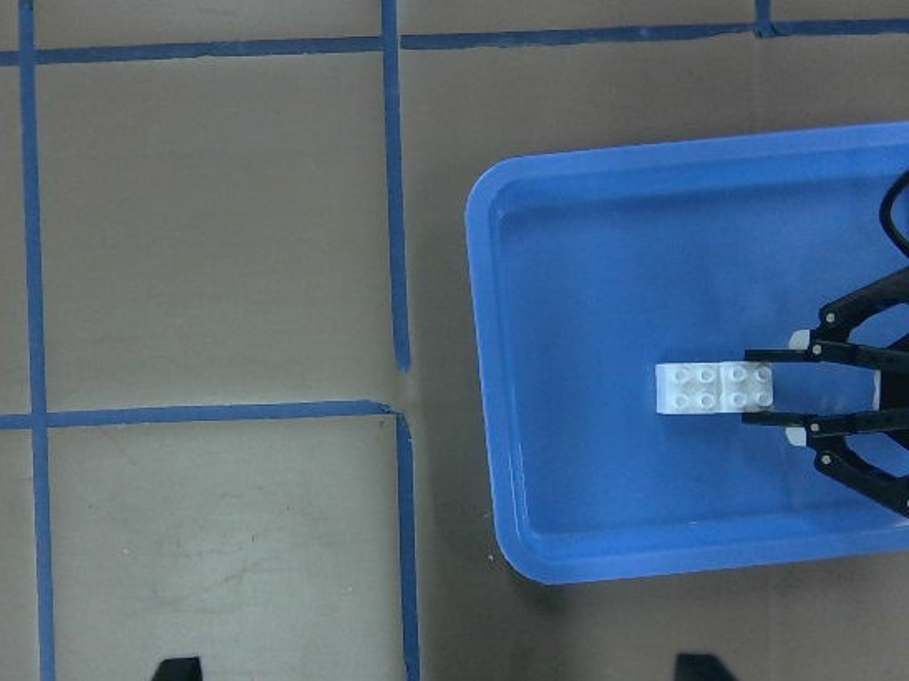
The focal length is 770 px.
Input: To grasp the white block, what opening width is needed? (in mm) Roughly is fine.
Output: Roughly 31 mm.
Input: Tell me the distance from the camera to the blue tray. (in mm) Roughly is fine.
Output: Around 506 mm.
